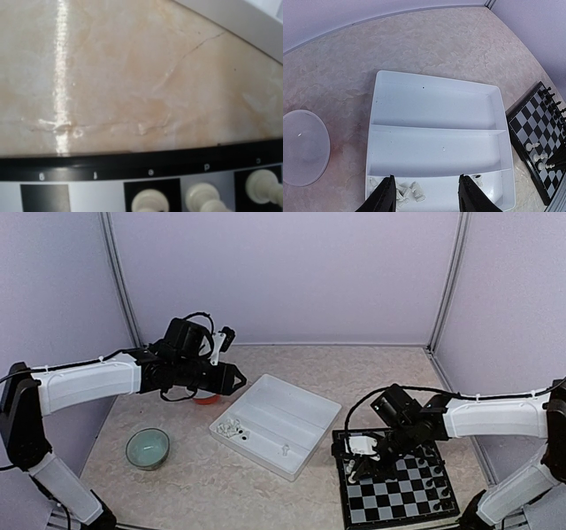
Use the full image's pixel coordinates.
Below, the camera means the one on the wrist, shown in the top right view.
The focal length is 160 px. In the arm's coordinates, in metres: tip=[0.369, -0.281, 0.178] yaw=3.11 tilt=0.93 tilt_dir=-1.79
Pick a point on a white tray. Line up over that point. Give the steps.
White tray: pixel (435, 95)
Going straight down, the gripper lands at: (403, 179)
Offset right in the picture ~ 0.063 m
Offset up in the picture ~ 0.165 m
Picture right, in the arm's axes = (cos(yaw), sin(yaw)) = (cos(3.11), sin(3.11)) = (-1.000, 0.032)
Picture up, in the arm's axes = (-sin(yaw), cos(yaw)) = (-0.032, -1.000)
Move = offset right * picture right + offset up * picture up = 0.063 * (-1.000, 0.032) + 0.165 * (-0.032, -1.000) = (-0.068, -0.163) m
Goal = tip + move = (0.369, -0.281) + (-0.068, -0.163) = (0.301, -0.444) m
Length of the move = sqrt((-0.068)**2 + (-0.163)**2) = 0.177 m
Lined up to begin with (within 0.02 m)? 0.177 >= 0.02, so no
